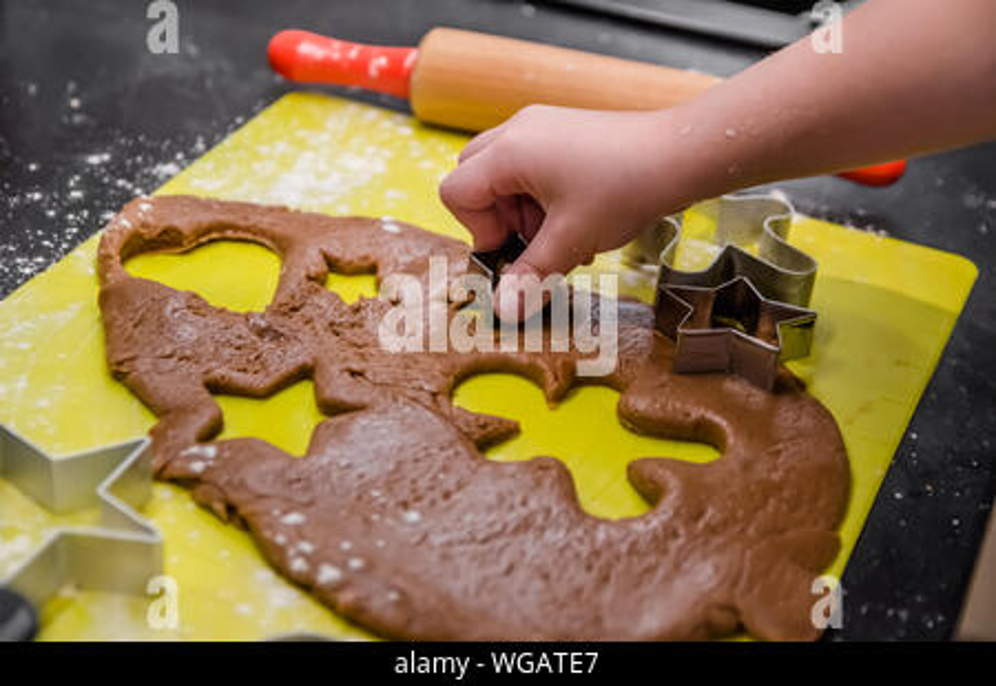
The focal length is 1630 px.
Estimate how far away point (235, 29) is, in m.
1.038
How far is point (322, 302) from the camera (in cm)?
77.1
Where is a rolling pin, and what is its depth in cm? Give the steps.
Position in the image: (499, 78)
Endpoints: (268, 47), (901, 162)
Size in pixels = √((901 - 268)² + (162 - 47)²) = 643 px
Real size ≈ 36.0 cm
Distance from the camera = focal length × real size / size in pixels = 1630 × 36.0 / 643 = 91.3 cm
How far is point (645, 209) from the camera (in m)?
0.703
